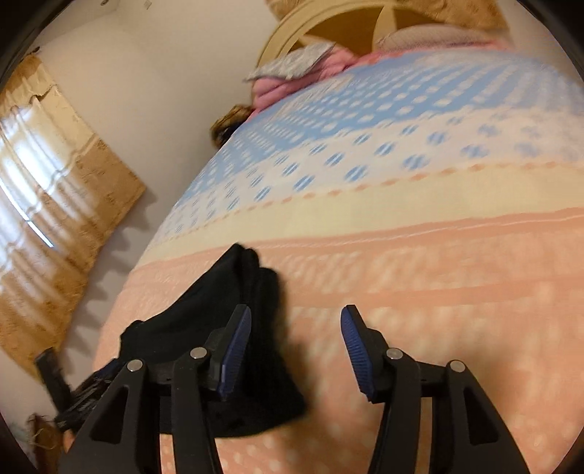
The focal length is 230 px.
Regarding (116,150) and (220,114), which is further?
(220,114)

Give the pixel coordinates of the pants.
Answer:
[219, 292]

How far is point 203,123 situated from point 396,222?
6.712 feet

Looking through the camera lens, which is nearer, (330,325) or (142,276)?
(330,325)

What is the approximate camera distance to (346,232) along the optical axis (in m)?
0.179

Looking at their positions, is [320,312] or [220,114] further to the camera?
[220,114]

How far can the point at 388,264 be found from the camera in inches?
5.45

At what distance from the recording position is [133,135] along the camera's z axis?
1114 millimetres

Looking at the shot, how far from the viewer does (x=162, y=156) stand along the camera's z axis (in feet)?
4.396

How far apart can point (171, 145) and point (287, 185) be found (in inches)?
63.69

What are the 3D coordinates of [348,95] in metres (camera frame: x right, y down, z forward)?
(0.136, -0.383, 0.446)

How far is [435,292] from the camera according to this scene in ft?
0.352

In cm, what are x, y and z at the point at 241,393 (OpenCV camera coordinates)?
(-3.3, 9.0, 11.8)

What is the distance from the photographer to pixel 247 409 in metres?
0.115

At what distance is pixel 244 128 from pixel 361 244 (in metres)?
0.925

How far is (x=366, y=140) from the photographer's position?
0.256 meters

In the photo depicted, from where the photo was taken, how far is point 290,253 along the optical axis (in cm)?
19.8

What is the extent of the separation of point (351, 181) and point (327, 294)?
0.407 ft

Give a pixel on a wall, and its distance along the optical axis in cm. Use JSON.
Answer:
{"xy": [146, 109], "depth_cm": 117.1}
